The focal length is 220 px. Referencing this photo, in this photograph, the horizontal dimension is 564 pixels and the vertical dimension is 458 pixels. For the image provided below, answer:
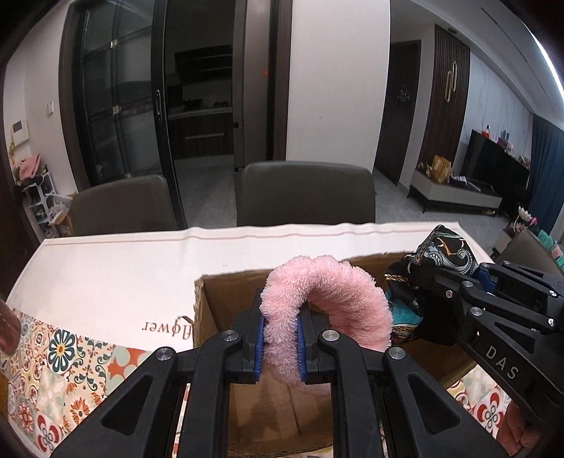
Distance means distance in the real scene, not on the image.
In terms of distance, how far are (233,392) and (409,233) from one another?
535 millimetres

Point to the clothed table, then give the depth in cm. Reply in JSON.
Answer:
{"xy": [116, 268], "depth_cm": 36.8}

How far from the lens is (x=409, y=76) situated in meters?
1.796

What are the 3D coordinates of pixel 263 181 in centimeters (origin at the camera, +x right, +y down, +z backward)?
(-3.9, -14.4, -52.6)

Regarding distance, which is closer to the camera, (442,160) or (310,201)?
(310,201)

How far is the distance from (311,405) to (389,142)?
3.261 metres

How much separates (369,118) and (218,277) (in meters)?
1.317

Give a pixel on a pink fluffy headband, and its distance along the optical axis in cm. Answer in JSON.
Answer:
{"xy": [328, 292], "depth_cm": 10.1}

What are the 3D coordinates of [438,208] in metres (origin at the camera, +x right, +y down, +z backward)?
(1.865, -0.371, -2.028)

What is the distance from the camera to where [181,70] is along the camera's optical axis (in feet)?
7.374

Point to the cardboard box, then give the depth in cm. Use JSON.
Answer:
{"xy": [226, 303], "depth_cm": 19.9}

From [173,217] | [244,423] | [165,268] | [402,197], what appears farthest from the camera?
[402,197]

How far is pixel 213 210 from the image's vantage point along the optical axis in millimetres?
1900

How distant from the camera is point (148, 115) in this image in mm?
1007

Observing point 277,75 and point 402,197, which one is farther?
point 402,197

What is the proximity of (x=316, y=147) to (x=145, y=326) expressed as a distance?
1217 millimetres

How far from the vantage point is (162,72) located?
2.732ft

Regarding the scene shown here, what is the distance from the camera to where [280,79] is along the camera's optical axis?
91.5 cm

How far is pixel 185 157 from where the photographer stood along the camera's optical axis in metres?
2.877

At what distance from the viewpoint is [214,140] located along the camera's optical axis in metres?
2.799
